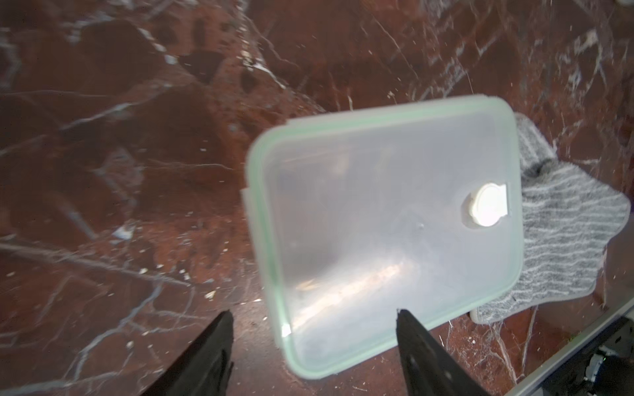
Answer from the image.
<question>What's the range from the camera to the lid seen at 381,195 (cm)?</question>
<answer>13.4 cm.</answer>
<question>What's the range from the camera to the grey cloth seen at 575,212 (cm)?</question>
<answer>26.3 cm.</answer>
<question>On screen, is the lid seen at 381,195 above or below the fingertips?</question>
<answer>Above.</answer>
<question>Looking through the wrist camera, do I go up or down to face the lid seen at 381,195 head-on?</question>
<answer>Up.</answer>
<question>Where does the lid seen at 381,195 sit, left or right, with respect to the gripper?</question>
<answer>Right.</answer>
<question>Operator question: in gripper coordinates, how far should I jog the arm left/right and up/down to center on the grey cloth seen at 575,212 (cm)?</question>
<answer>31.1 cm right, 4.6 cm down.</answer>
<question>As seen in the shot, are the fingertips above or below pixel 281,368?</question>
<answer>Above.</answer>
